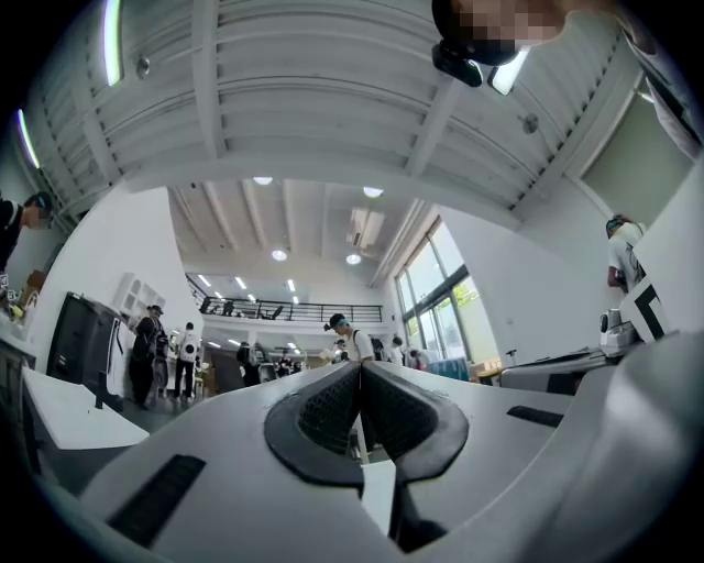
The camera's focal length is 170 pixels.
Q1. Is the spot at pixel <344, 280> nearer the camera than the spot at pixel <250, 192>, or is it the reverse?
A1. spot at pixel <250, 192>

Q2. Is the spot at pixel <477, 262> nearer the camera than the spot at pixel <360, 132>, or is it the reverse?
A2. spot at pixel <360, 132>

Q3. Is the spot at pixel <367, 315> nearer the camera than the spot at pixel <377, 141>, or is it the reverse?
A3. spot at pixel <377, 141>

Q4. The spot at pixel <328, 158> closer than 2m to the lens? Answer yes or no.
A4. Yes

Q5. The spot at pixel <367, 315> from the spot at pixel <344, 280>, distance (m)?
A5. 1.66

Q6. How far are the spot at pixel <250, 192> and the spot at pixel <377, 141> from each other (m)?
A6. 4.71

